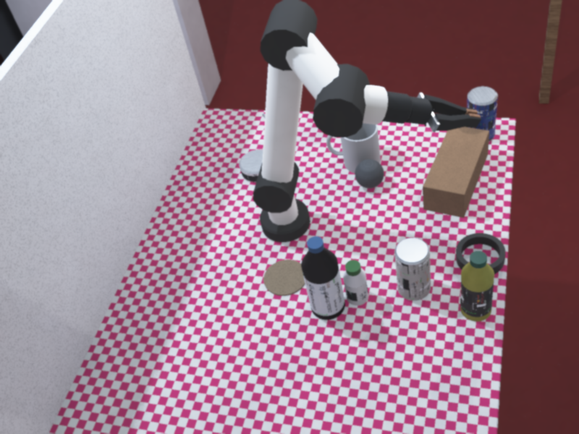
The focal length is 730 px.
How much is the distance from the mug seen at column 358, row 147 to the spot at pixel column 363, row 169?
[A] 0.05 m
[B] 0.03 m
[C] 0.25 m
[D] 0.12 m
A
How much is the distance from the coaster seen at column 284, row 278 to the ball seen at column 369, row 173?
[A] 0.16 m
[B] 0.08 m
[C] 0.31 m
C
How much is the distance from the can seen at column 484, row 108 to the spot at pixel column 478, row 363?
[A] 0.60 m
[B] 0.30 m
A
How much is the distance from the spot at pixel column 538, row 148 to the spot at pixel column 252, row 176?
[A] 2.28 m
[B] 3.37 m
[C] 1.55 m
C
